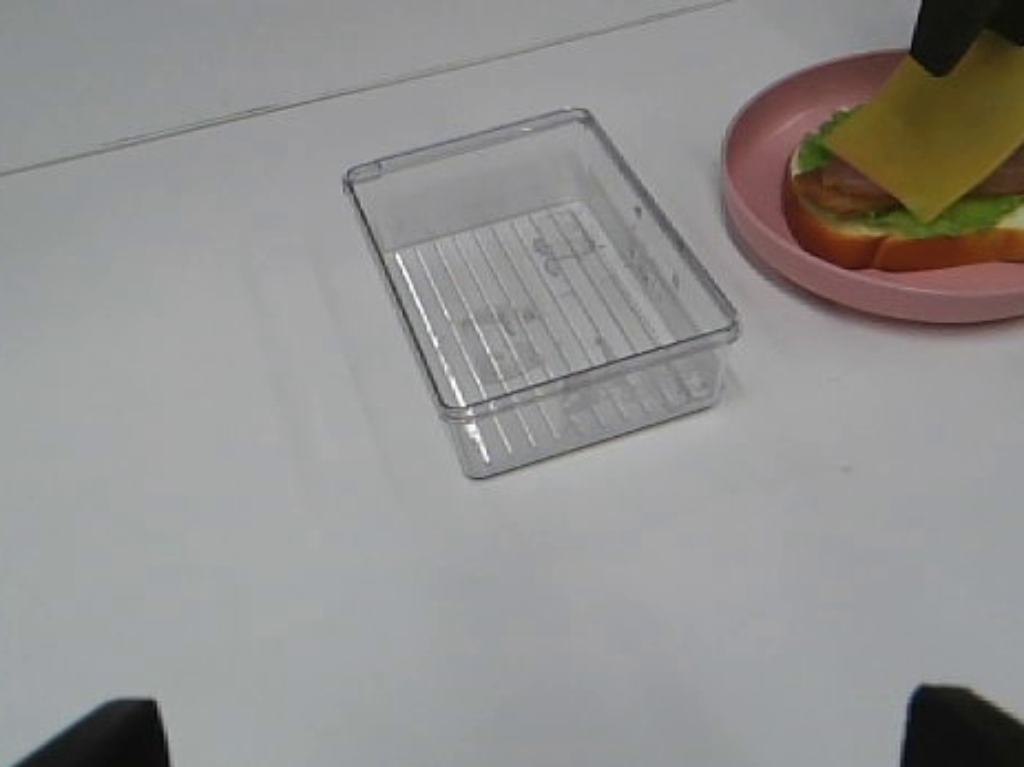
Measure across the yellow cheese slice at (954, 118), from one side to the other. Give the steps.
Real size: about 7.1 cm
Opposite edges: (901, 65), (1001, 165)
Size in pixels = sqrt((1001 - 901)^2 + (165 - 65)^2) = 141 px
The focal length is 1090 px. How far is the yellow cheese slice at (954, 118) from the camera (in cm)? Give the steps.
Distance from the camera = focal length * real size / size in pixels = 1090 * 7.1 / 141 = 54.9 cm
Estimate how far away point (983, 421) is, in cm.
47.6
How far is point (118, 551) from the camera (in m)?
0.461
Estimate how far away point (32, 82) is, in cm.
72.2
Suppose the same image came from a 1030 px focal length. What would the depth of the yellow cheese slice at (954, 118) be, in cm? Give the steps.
Distance from the camera = focal length * real size / size in pixels = 1030 * 7.1 / 141 = 51.9 cm
